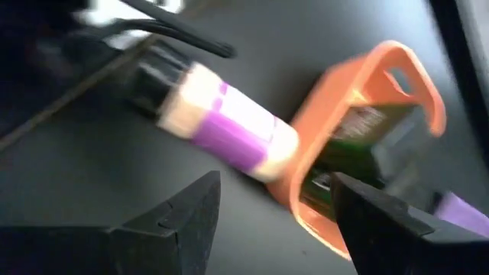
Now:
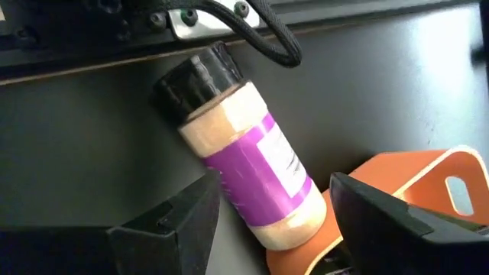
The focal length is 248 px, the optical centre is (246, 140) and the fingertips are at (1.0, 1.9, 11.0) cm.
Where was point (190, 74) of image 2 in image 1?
[145, 79]
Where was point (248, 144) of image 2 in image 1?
[217, 116]
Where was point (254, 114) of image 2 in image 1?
[211, 88]
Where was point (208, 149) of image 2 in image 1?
[187, 130]
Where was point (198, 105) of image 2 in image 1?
[163, 101]
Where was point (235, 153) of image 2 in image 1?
[211, 127]
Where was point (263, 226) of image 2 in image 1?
[255, 168]
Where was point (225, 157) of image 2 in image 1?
[202, 132]
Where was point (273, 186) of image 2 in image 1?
[251, 139]
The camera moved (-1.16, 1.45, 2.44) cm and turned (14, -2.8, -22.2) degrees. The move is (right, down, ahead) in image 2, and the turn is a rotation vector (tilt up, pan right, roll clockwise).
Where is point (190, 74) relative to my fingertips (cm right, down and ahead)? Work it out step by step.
Match in image 1: (145, 79)
Lens distortion: small
Corrected for the turn = (145, 79) rotated by (-14, 2.8, 22.2) degrees = (180, 111)
Disparity in y = 111 − 74 = 37 px
Pixels from centre = 111 − 140 = -29 px
Depth = (focal length × move down − pixels from centre × move ahead) ÷ disparity = (248 × 1.45 − (-29) × 2.44) ÷ 37 = (359.6 − (-70.76)) ÷ 37 = 430.36 ÷ 37 = 11.6 cm
Right of the camera = (x − centre x) × depth ÷ focal length = (190 − 246) × 11.6 ÷ 248 = -2.6 cm
Down from the camera = (y − centre y) × depth ÷ focal length = (74 − 140) × 11.6 ÷ 248 = -3.1 cm
Offset = (right, down, depth) − fingertips = (-2.6, -3.1, 11.6) − (1.0, 1.9, 11.0) = (-3.6, -5.0, 0.6) cm
Between the fingers? no
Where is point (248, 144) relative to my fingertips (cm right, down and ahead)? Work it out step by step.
Match in image 1: (217, 116)
Lens distortion: small
Corrected for the turn = (217, 116) rotated by (-14, 2.8, 22.2) degrees = (228, 169)
Disparity in y = 169 − 144 = 25 px
Pixels from centre = 169 − 140 = 29 px
Depth = (focal length × move down − pixels from centre × move ahead) ÷ disparity = (248 × 1.45 − 29 × 2.44) ÷ 25 = (359.6 − 70.76) ÷ 25 = 288.84 ÷ 25 = 11.6 cm
Right of the camera = (x − centre x) × depth ÷ focal length = (248 − 246) × 11.6 ÷ 248 = 0.1 cm
Down from the camera = (y − centre y) × depth ÷ focal length = (144 − 140) × 11.6 ÷ 248 = 0.2 cm
Offset = (right, down, depth) − fingertips = (0.1, 0.2, 11.6) − (1.0, 1.9, 11.0) = (-0.9, -1.7, 0.6) cm
Between the fingers? maybe
